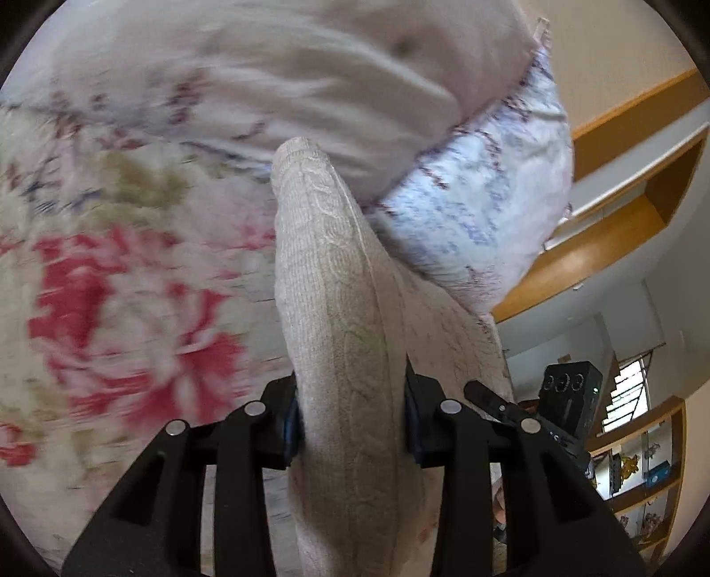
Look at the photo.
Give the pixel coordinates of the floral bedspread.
(x=124, y=284)
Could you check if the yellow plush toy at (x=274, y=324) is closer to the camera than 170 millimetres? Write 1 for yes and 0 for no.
This photo doesn't show any yellow plush toy.
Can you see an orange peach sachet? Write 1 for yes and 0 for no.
0
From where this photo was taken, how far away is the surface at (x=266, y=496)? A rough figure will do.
104 millimetres
